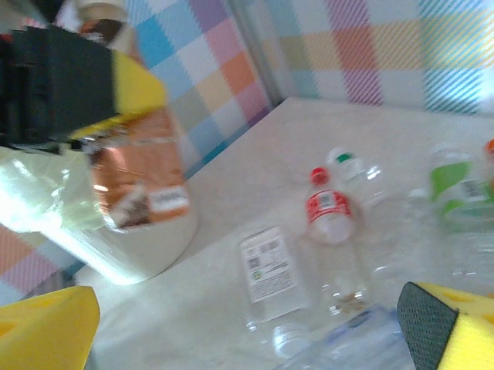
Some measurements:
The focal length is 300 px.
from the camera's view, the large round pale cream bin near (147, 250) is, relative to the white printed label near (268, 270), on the left.
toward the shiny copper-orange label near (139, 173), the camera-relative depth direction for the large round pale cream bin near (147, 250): closer
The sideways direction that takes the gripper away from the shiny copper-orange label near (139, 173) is right.
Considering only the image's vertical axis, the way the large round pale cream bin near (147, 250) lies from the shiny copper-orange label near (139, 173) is down.
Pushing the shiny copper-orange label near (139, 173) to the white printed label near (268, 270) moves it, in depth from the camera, farther
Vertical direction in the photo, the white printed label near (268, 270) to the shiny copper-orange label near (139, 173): up.
